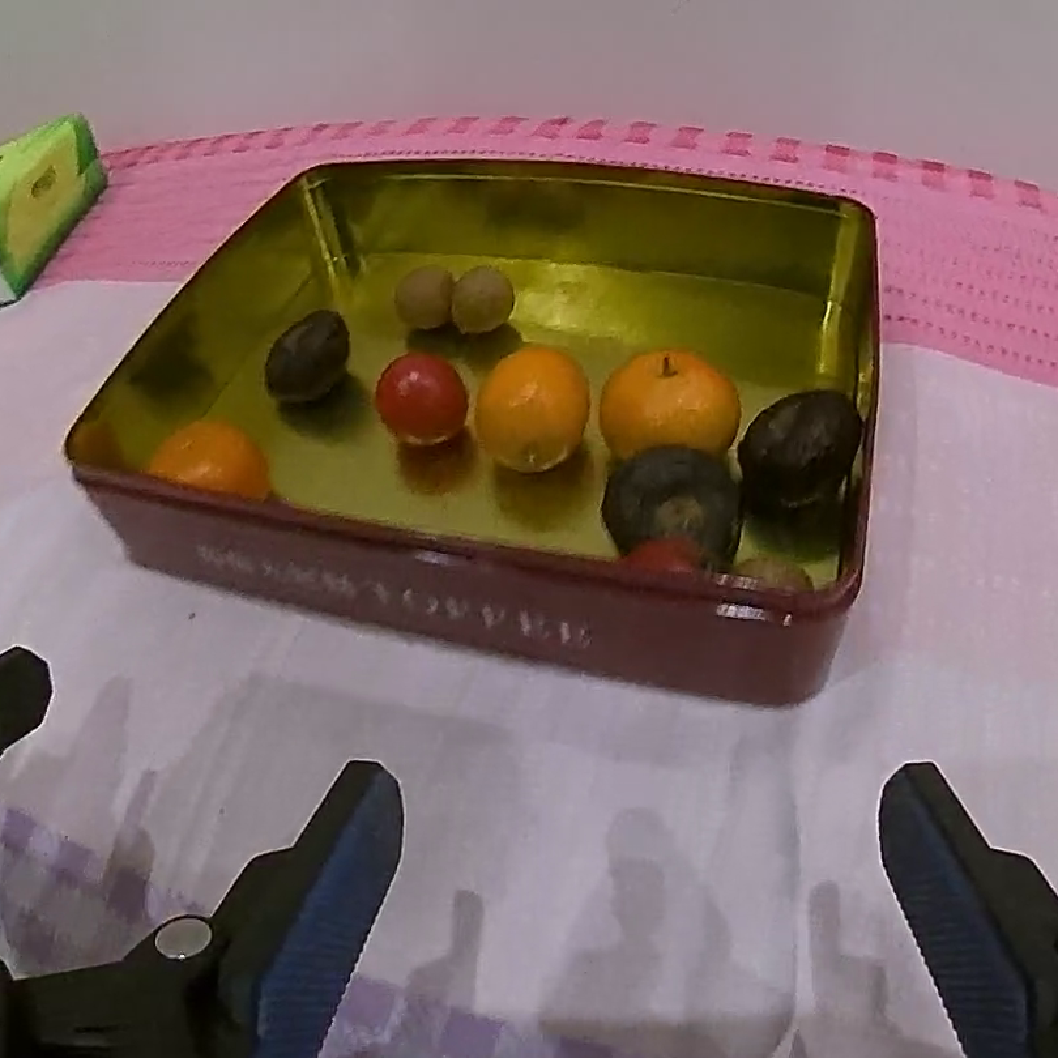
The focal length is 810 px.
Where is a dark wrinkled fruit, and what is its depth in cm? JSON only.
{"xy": [661, 493], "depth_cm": 20.9}
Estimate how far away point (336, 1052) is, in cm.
15.3
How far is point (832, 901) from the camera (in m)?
0.17
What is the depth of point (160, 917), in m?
0.17
